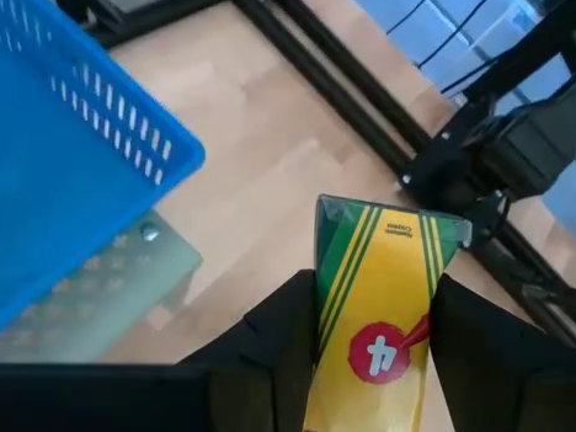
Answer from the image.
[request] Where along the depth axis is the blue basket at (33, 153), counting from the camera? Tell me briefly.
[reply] Roughly 20.8 cm from the viewpoint.
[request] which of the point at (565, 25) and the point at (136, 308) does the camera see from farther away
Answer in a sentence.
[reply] The point at (565, 25) is further away.
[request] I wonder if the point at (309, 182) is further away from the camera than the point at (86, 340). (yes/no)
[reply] Yes.
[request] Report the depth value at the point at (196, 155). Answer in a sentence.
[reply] The depth is 18.1 cm.
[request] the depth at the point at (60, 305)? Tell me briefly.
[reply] Maybe 18.9 cm.
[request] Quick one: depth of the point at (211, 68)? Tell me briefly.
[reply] Roughly 44.4 cm.
